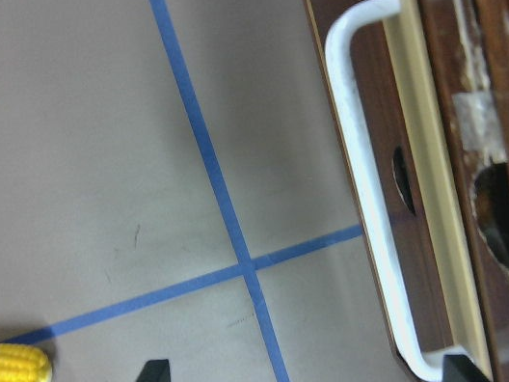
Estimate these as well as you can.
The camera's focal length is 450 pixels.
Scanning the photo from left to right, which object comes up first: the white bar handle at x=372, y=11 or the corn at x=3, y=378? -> The corn
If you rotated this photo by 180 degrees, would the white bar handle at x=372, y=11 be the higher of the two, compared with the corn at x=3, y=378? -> No
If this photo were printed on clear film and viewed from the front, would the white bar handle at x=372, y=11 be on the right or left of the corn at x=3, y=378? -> Right
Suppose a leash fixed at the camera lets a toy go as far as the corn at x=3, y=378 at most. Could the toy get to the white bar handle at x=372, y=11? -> Yes
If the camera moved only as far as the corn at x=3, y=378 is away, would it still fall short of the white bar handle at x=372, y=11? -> No
